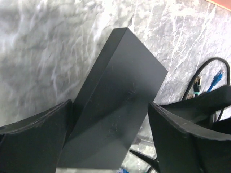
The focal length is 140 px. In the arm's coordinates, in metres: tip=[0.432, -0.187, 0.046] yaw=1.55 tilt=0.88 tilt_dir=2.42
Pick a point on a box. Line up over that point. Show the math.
Box: pixel (116, 94)
Spot straight below the gripper: (107, 103)
Offset right in the picture ≈ 0.011 m
Offset up in the picture ≈ 0.007 m
Picture right, in the arm's axes = (cos(yaw), sin(yaw)) = (cos(1.55), sin(1.55)) = (0.021, 1.000)
Picture up, in the arm's axes = (-sin(yaw), cos(yaw)) = (-1.000, 0.021)
Move = offset right * picture right + offset up * picture up = 0.011 * (0.021, 1.000) + 0.007 * (-1.000, 0.021) = (-0.007, 0.011) m
Goal = tip + move = (0.432, -0.187) + (-0.007, 0.011) = (0.425, -0.176) m
Length of the move = sqrt((-0.007)^2 + 0.011^2) = 0.013 m
Lined up already (within 0.02 m)? 0.013 < 0.02, so yes
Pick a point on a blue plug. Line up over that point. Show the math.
Blue plug: pixel (216, 77)
Spot straight below the gripper: (107, 103)
Offset right in the picture ≈ 0.320 m
Offset up in the picture ≈ -0.006 m, after correcting for the viewing angle (in raw pixels, the point is above the landing spot)
Picture right, in the arm's axes = (cos(yaw), sin(yaw)) = (cos(1.55), sin(1.55)) = (0.021, 1.000)
Picture up, in the arm's axes = (-sin(yaw), cos(yaw)) = (-1.000, 0.021)
Move = offset right * picture right + offset up * picture up = 0.320 * (0.021, 1.000) + (-0.006) * (-1.000, 0.021) = (0.013, 0.320) m
Goal = tip + move = (0.432, -0.187) + (0.013, 0.320) = (0.445, 0.133) m
Length of the move = sqrt(0.013^2 + 0.320^2) = 0.320 m
Lined up already (within 0.02 m)? 0.320 >= 0.02, so no
